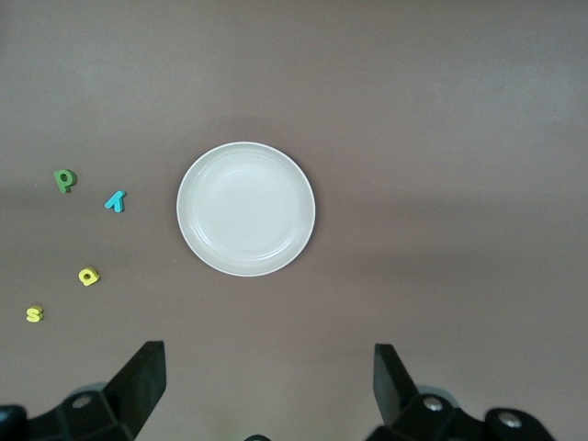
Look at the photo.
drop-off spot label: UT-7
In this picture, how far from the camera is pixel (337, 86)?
49.5 centimetres
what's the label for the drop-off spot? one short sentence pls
the drop-off spot is labeled UT-7.
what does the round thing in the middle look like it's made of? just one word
ceramic
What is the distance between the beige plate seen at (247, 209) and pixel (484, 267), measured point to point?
38.4 centimetres
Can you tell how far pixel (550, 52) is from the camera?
48.7 centimetres
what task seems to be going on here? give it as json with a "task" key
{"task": "possibly picking up the small letters and putting them on the plate"}
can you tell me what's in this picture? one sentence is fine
a white plate sits on a plain greyish-brown surface with four small colorful letter-shaped pieces to its left, and dark gripper parts show along the bottom edge.
